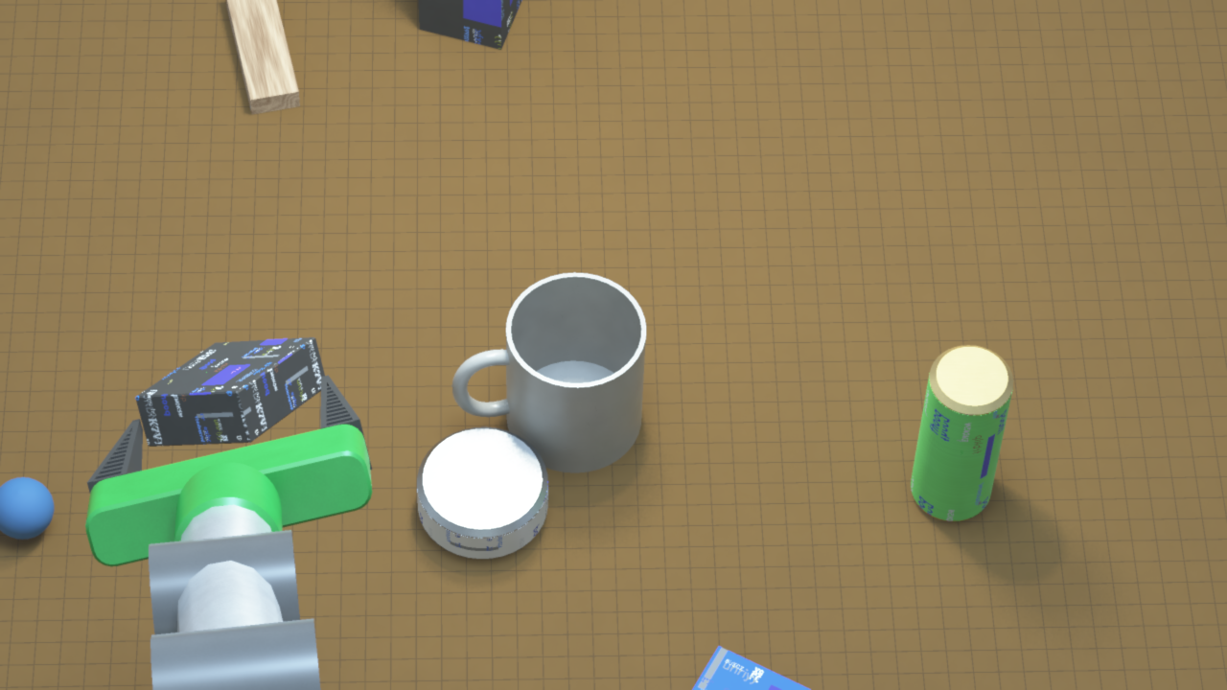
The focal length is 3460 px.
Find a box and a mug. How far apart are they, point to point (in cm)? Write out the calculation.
Box: at (231, 392), depth ≈ 182.3 cm
Mug: at (568, 349), depth ≈ 231.7 cm
Difference in the image plane ≈ 17.3 cm
Depth difference = 231.7 − 182.3 = 49.4 cm
Distance = √(difference in the image plane² + depth difference²) = √(17.3² + 49.4²) = 52.3 cm
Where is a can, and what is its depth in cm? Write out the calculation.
Location: (482, 493)
Edges: (482, 427), (482, 559)
Apparent span = 559 − 427 = 132 px
True span ≈ 8.8 cm
Depth = focal length × true span ÷ apparent span = 3460 × 8.8 ÷ 132 = 230.7 cm
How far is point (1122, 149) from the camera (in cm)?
244.9
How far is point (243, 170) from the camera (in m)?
2.420
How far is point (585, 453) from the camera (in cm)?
226.4
